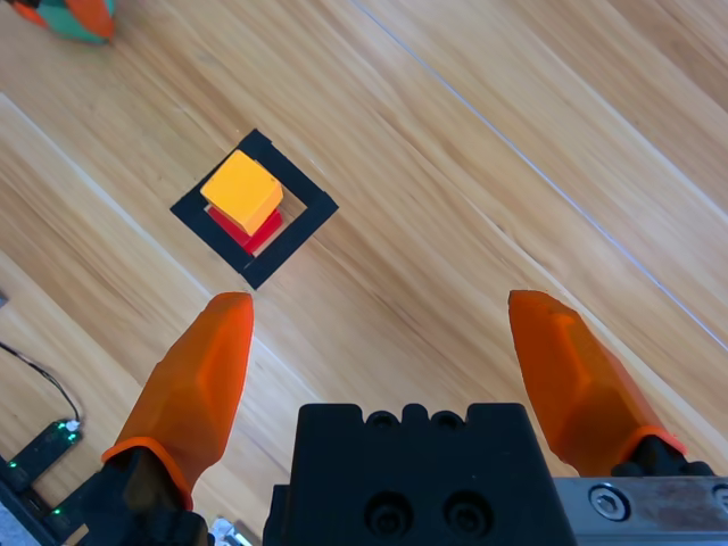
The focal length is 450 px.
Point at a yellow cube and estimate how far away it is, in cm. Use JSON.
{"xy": [241, 188], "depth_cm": 30.5}
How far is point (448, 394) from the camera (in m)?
0.383
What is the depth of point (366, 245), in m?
0.391
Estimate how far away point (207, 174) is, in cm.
38.5
